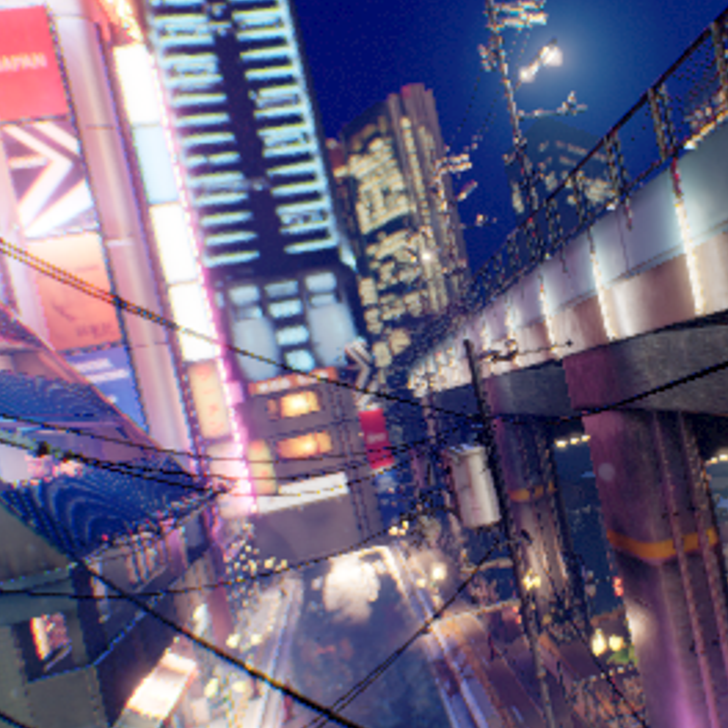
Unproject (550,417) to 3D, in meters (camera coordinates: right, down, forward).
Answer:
(7.06, 2.05, 31.92)

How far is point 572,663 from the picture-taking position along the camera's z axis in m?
25.6

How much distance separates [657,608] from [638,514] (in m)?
2.04

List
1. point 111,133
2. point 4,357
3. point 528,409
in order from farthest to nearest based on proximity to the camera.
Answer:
1. point 111,133
2. point 4,357
3. point 528,409

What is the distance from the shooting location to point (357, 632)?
126ft

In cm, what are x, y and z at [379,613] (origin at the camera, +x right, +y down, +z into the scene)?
(103, 1160, 4094)

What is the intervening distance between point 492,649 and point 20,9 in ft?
100

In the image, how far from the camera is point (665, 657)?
1726 cm

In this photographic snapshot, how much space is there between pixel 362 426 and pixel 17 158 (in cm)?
3188

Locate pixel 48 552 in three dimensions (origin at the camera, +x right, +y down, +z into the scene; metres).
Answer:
(-5.44, 3.51, 17.54)

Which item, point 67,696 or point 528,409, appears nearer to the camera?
point 67,696

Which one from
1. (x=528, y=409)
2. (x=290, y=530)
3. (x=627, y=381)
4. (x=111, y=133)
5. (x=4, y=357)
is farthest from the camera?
(x=290, y=530)

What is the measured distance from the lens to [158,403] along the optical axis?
128 feet

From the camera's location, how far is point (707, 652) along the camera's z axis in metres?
16.8

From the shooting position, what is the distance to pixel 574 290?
20956mm

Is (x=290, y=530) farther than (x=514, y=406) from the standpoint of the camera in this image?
Yes

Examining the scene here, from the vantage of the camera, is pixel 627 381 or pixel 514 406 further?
pixel 514 406

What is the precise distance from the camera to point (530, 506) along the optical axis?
3091cm

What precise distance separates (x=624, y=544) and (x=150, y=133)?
3040 cm

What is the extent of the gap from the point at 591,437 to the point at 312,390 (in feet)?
151

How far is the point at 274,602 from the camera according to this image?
49.2 metres

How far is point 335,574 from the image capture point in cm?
5447

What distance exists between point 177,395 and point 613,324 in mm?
24582
